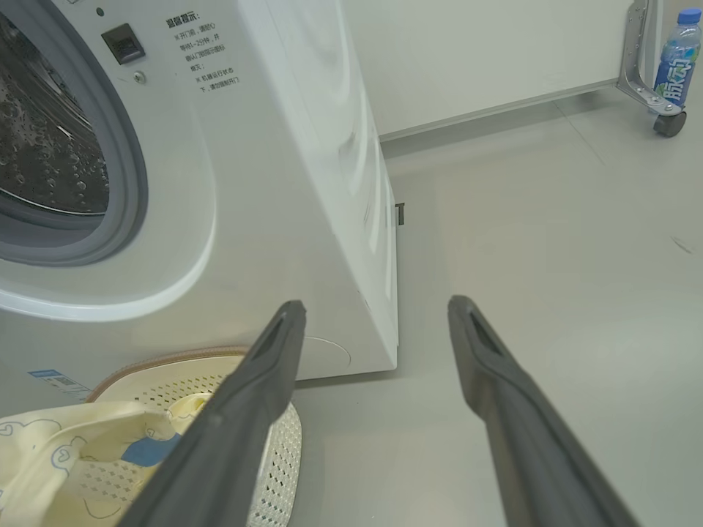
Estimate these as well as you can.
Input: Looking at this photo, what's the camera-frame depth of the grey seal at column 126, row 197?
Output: Approximately 36.1cm.
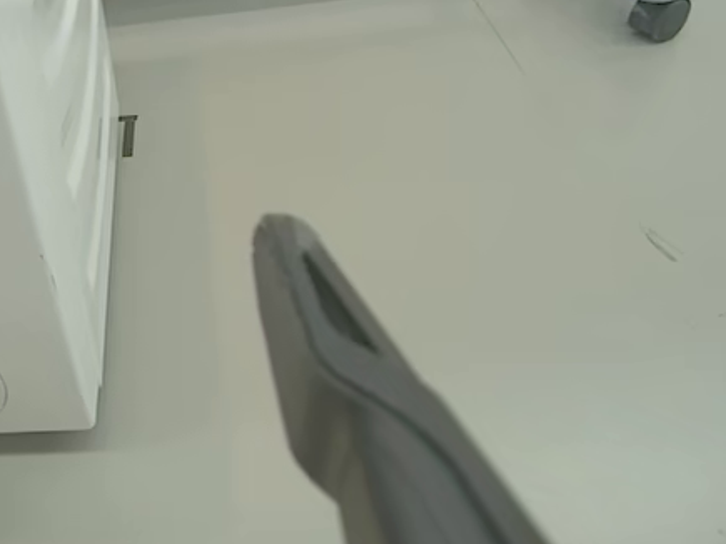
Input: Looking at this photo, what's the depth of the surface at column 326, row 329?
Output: Approximately 9.9cm.
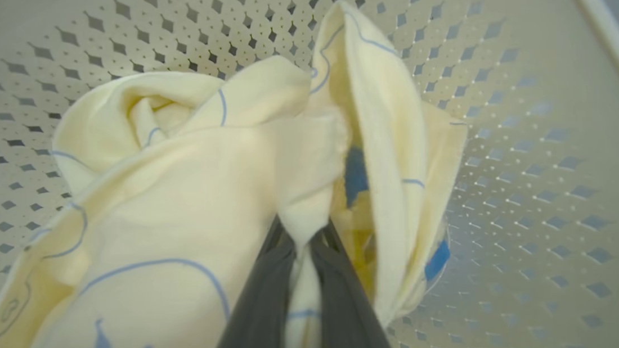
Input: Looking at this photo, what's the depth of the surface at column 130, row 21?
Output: Approximately 12.9cm.
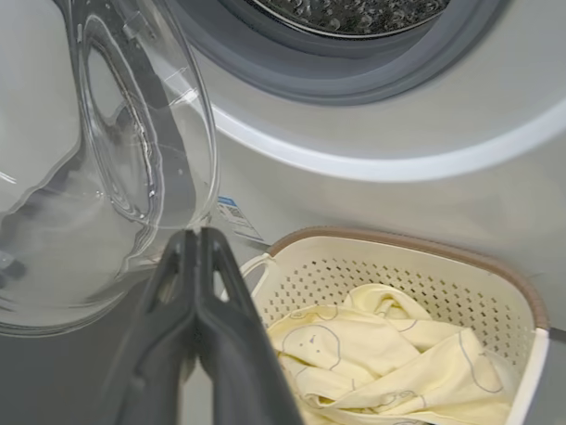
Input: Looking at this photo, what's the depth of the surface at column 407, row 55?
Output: Approximately 35.5cm.
